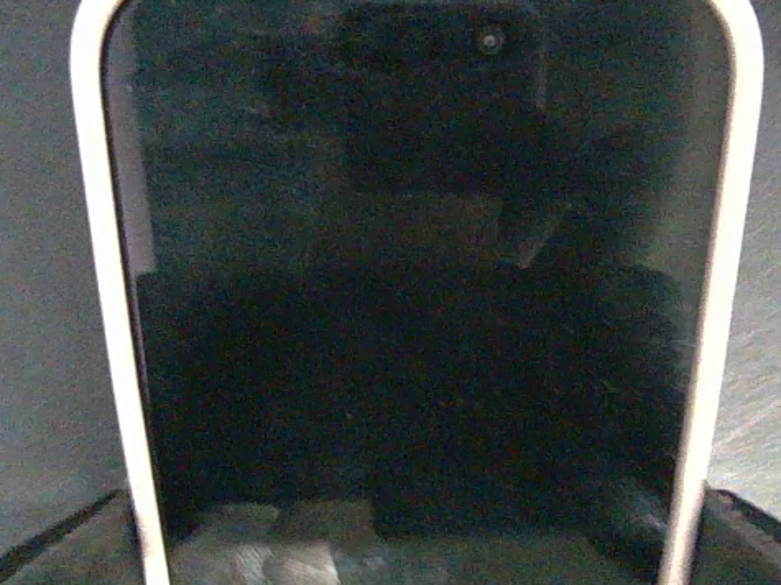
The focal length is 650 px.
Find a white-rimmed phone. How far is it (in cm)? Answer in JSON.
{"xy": [416, 181], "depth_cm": 7.5}
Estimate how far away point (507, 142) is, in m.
0.07
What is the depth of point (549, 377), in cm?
8.2
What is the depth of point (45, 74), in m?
0.08
